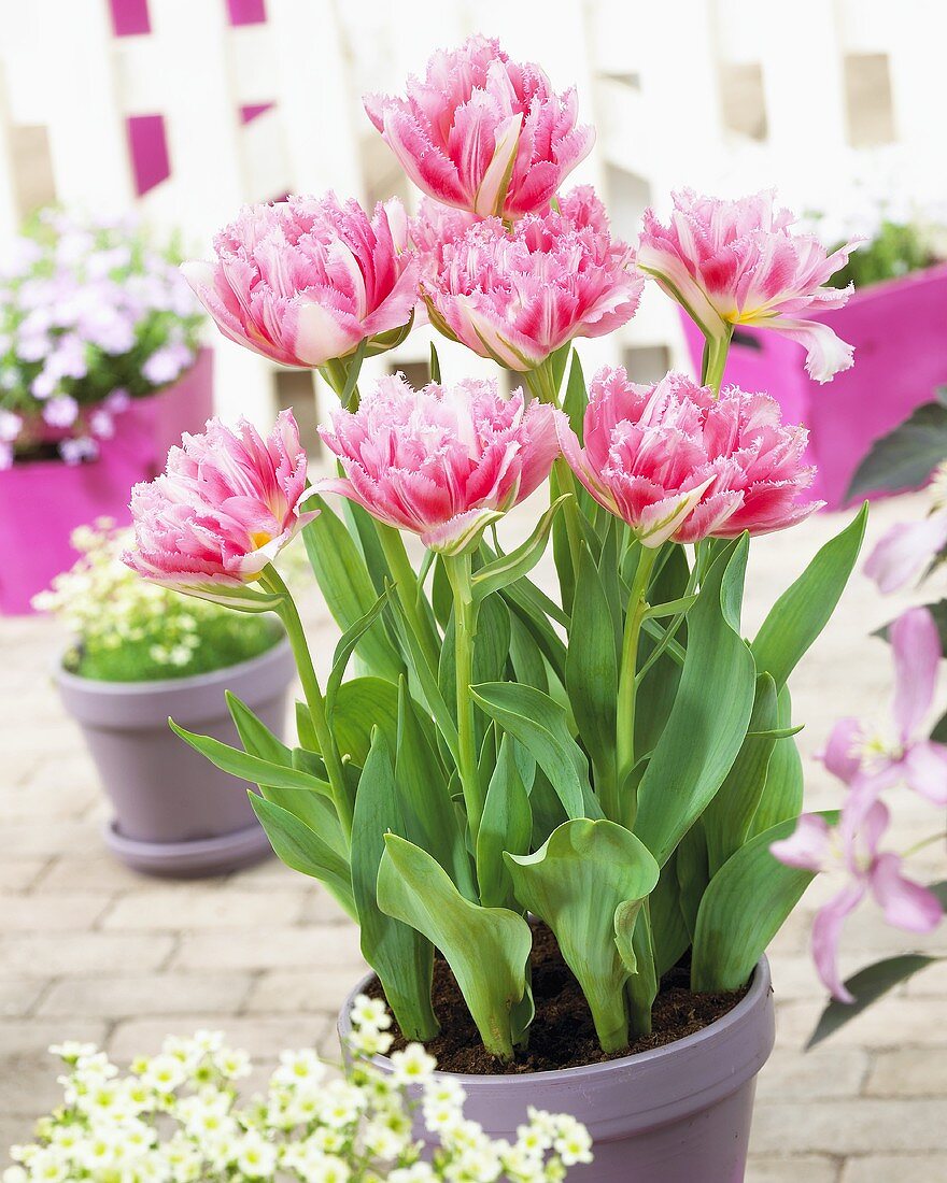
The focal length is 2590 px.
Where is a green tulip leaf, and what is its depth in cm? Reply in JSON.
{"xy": [701, 711], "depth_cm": 105.9}
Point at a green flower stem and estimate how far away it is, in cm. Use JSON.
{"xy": [391, 535], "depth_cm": 104.7}
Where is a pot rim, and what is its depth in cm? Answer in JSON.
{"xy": [601, 1067], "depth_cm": 103.6}
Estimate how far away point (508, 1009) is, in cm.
107.7
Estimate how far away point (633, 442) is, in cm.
96.5
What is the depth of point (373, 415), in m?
0.957
